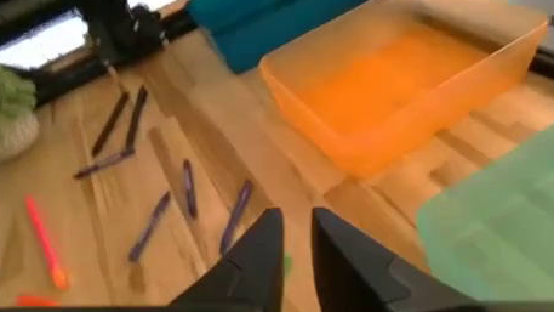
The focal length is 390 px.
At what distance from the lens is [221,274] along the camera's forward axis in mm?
67

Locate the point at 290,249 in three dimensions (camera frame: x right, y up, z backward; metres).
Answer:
(0.012, -0.086, -0.364)

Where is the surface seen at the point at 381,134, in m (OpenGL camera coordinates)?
(0.095, 0.020, -0.365)

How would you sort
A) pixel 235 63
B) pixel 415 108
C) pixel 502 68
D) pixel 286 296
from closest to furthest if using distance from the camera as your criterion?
1. pixel 286 296
2. pixel 415 108
3. pixel 502 68
4. pixel 235 63

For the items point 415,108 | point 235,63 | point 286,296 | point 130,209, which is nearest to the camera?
point 286,296

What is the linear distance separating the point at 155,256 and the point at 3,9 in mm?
892

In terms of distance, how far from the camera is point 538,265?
303 millimetres

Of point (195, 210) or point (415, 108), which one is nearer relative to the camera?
point (415, 108)

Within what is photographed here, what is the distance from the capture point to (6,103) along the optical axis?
530 millimetres

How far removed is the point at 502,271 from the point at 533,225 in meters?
0.052

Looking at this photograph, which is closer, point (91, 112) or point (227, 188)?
point (227, 188)

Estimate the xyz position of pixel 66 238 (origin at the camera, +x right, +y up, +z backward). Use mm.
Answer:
(-242, -95, -441)

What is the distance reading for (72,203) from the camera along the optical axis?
1.578 feet

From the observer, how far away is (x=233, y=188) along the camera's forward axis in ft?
1.418

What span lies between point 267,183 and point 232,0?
398 millimetres

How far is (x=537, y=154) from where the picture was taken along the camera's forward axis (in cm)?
31.9

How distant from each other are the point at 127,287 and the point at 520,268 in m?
0.341

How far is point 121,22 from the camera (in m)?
0.656

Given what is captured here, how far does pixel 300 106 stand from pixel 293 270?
162 mm

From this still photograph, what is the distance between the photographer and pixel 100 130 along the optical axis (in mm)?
578

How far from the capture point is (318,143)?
1.432ft

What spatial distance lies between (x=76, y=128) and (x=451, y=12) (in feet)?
1.833

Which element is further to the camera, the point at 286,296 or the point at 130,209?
the point at 130,209
